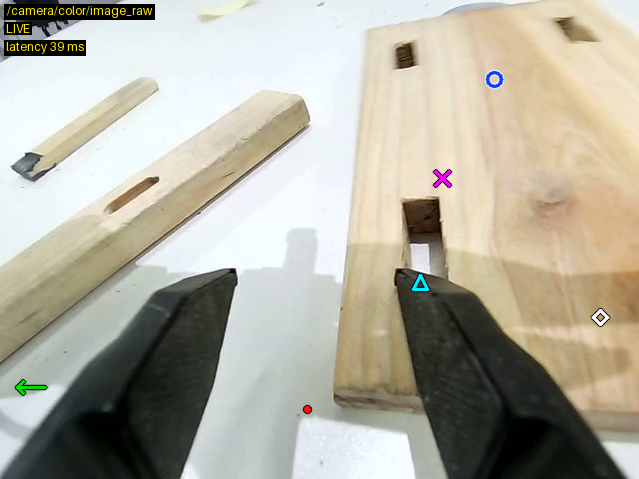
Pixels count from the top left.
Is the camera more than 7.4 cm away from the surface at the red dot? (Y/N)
Y

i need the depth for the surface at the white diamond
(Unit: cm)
8.7

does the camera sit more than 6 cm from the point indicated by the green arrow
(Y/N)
Y

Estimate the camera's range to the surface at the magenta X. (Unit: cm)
12.8

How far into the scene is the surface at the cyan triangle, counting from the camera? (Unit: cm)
8.1

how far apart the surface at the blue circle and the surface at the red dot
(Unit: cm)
18.4

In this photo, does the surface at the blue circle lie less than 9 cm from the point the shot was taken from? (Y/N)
N

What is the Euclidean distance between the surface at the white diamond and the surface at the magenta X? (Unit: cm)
7.1

